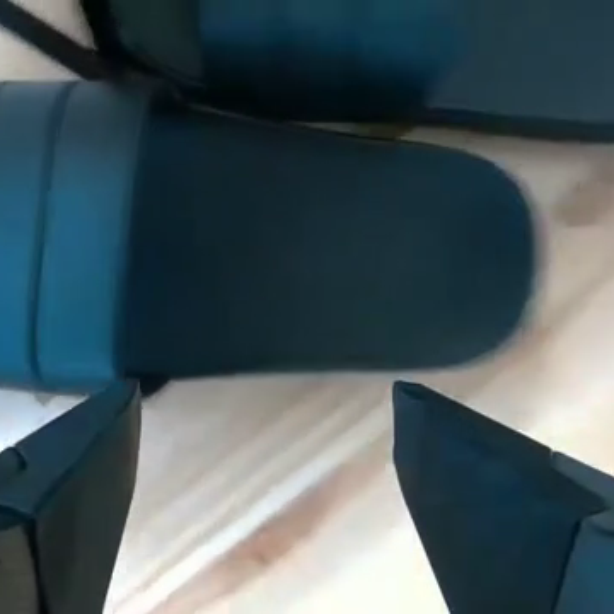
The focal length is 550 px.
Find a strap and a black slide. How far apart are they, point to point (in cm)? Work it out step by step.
Strap: at (330, 60), depth ~ 17.5 cm
Black slide: at (75, 236), depth ~ 14.9 cm
Offset across the image ~ 9.4 cm
Depth offset = 17.5 - 14.9 = 2.6 cm
Straight-line distance = sqrt(offset across the image**2 + depth offset**2) = sqrt(9.4**2 + 2.6**2) = 9.8 cm
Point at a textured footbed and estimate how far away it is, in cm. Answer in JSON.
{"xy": [330, 248], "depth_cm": 17.9}
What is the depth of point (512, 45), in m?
0.19
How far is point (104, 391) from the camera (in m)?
0.10
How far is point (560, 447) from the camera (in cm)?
22.7
